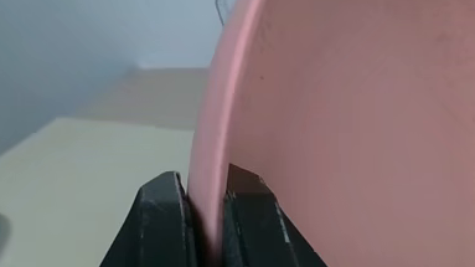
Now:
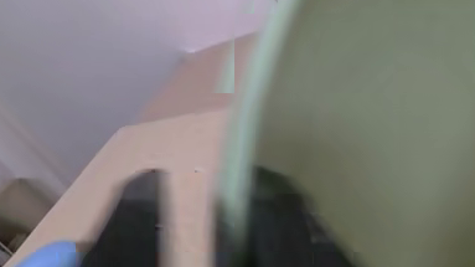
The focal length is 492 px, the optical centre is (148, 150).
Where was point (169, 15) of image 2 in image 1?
[133, 29]
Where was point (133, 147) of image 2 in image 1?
[66, 139]
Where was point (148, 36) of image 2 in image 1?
[108, 41]
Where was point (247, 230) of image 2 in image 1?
on the gripper
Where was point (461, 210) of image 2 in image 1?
hidden
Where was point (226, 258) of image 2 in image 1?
on the gripper
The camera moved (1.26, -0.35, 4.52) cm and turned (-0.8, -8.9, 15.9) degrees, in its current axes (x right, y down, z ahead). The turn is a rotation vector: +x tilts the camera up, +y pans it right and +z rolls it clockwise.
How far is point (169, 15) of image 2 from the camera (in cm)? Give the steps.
Match in image 1: (133, 29)
Lens distortion: small
Corrected for the turn = (133, 29) rotated by (0.8, 8.9, -15.9) degrees = (175, 20)
Shift in x = 175 − 169 = 6 px, too small to triangulate
Estimated depth ≈ 85.2 cm
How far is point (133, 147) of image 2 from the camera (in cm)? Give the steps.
Match in image 1: (66, 139)
Lens distortion: small
Corrected for the turn = (66, 139) rotated by (0.8, 8.9, -15.9) degrees = (141, 145)
Shift in x = 141 − 133 = 8 px, too small to triangulate
Estimated depth ≈ 75.7 cm
